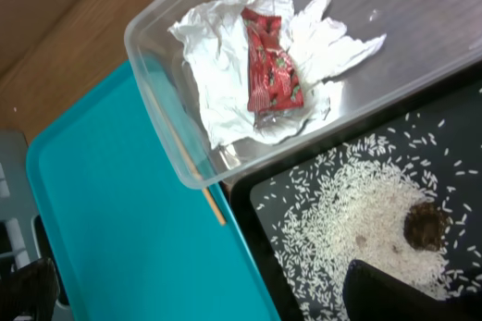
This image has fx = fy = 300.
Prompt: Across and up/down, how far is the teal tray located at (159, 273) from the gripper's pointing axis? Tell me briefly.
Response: Go 0.054 m to the left and 0.226 m down.

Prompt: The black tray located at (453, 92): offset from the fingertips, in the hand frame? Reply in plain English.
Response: Should be 0.227 m to the right, 0.020 m up and 0.200 m forward.

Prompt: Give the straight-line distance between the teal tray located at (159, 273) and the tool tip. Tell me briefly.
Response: Close to 0.329 m.

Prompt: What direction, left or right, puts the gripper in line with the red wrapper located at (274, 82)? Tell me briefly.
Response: Confirmed: right.

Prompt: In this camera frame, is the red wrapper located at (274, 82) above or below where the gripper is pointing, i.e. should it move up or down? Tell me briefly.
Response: Up, in the camera frame.

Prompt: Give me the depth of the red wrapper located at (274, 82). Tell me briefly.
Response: 0.290 m.

